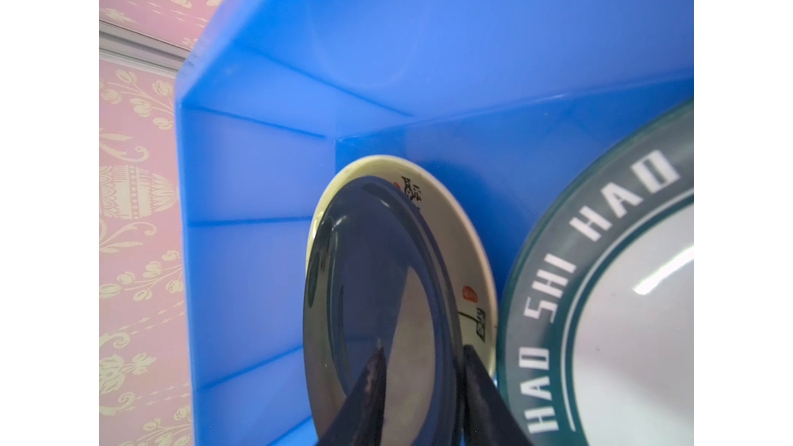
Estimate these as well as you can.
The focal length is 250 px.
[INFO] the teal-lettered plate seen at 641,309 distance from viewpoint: 75 mm
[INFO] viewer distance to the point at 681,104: 61 mm
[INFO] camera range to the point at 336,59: 84 mm
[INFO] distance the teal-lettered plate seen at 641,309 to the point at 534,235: 39 mm
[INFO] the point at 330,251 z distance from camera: 171 mm
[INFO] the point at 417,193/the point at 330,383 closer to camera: the point at 417,193
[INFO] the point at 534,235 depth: 87 mm
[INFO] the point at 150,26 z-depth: 387 mm
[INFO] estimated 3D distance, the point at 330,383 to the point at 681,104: 206 mm
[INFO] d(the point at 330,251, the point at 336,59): 112 mm
